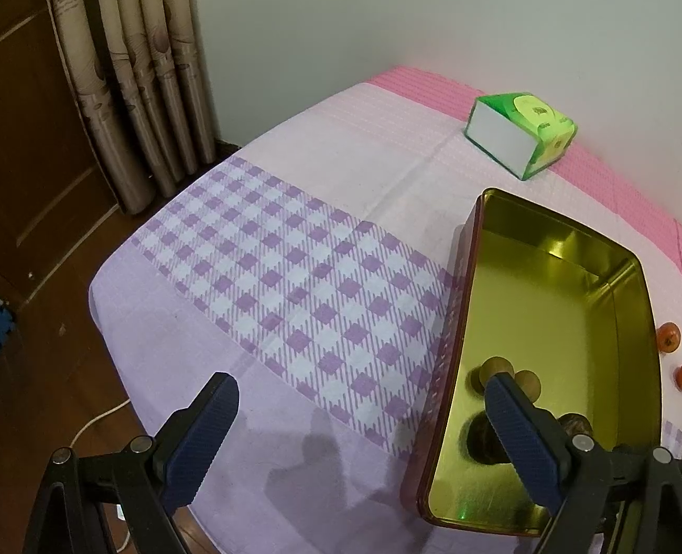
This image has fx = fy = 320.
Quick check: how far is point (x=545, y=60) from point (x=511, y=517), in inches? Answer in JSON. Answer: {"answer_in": 22.4}
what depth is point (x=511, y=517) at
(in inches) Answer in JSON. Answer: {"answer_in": 5.6}
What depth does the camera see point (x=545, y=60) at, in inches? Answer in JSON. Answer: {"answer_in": 13.4}
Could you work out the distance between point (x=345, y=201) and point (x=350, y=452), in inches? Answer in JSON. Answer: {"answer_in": 7.9}
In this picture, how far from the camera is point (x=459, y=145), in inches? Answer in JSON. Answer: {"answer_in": 13.5}
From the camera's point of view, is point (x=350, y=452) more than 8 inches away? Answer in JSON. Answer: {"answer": false}
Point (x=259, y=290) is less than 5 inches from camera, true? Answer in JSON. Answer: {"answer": false}
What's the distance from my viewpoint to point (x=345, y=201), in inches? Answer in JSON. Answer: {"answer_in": 10.9}
